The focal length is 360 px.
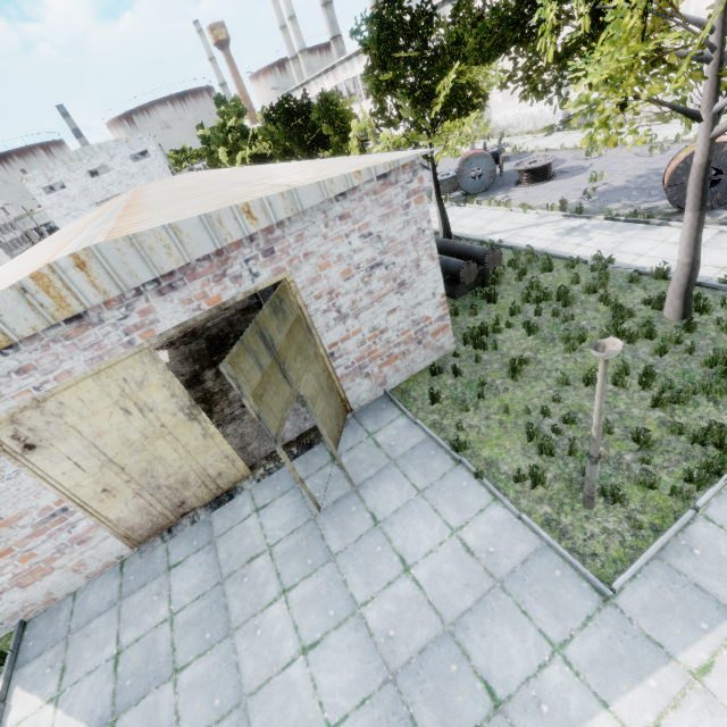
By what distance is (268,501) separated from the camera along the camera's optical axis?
8.04 m

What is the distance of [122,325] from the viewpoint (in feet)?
20.2

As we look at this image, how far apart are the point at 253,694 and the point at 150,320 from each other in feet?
19.9

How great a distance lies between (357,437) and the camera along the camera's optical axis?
344 inches

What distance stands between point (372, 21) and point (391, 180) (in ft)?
25.1

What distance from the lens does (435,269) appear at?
8.82m

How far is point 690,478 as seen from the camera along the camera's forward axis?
5719 mm

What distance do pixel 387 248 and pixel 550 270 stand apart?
676 centimetres

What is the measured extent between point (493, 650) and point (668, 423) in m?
5.06

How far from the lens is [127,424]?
686 cm

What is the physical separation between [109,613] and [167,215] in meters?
7.73

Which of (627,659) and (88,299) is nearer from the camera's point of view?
(627,659)

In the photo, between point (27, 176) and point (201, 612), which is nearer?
point (201, 612)

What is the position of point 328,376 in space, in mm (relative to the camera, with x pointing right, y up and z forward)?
(-811, -306, 8508)

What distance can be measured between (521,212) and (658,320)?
963cm

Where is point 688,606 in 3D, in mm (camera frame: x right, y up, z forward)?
(4197, -3127, 4688)

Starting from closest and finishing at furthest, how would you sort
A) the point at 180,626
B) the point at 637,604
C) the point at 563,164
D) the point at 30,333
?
the point at 637,604 → the point at 30,333 → the point at 180,626 → the point at 563,164

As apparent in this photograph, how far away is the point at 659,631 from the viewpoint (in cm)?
459

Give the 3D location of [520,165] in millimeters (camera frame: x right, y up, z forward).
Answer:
(8318, 10480, 19219)

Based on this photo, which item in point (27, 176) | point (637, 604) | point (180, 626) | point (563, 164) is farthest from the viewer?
point (27, 176)

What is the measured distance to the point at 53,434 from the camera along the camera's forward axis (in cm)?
634

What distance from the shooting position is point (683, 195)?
1185 centimetres
